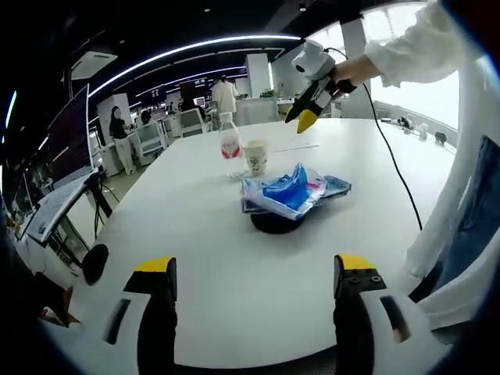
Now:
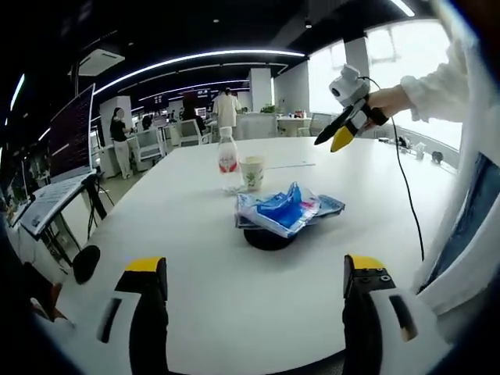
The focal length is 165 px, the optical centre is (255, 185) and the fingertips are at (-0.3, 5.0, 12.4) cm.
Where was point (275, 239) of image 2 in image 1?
[283, 222]
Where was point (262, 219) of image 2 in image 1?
[269, 202]
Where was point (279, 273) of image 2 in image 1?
[288, 257]
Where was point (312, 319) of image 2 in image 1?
[324, 303]
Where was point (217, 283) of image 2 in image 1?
[227, 271]
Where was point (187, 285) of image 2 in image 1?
[196, 275]
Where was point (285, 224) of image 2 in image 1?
[292, 206]
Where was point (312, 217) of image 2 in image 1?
[319, 198]
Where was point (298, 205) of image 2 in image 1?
[304, 187]
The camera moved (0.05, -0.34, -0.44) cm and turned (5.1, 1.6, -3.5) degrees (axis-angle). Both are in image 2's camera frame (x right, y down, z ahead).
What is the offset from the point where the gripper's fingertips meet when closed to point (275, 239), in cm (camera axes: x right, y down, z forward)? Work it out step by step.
Match in image 1: (283, 222)
Lens distortion: small
With the camera's turn undone = (283, 222) rotated by (-5.1, -1.6, 3.5) degrees = (276, 239)
Disparity in x = 276 - 275 = 1 px, too small to triangulate
Estimated depth ≈ 27.8 cm
Right of the camera ≈ 3.5 cm
Down from the camera ≈ 9.4 cm
Offset = (right, down, depth) - fingertips = (3.5, 9.4, 27.8) - (-0.3, 5.0, 12.4) = (3.8, 4.4, 15.4) cm
Between the fingers? no
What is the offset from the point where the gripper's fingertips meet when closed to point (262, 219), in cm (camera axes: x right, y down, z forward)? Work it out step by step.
Match in image 1: (269, 202)
Lens distortion: small
With the camera's turn undone = (269, 202) rotated by (-5.1, -1.6, 3.5) degrees = (263, 218)
Disparity in x = 263 - 262 = 1 px, too small to triangulate
Estimated depth ≈ 23.5 cm
Right of the camera = (x - centre x) · depth / focal length = (262 - 255) · 23.5 / 165 = 1.0 cm
Down from the camera = (y - centre y) · depth / focal length = (219 - 185) · 23.5 / 165 = 4.8 cm
Offset = (right, down, depth) - fingertips = (1.0, 4.8, 23.5) - (-0.3, 5.0, 12.4) = (1.3, -0.2, 11.1) cm
Between the fingers? no
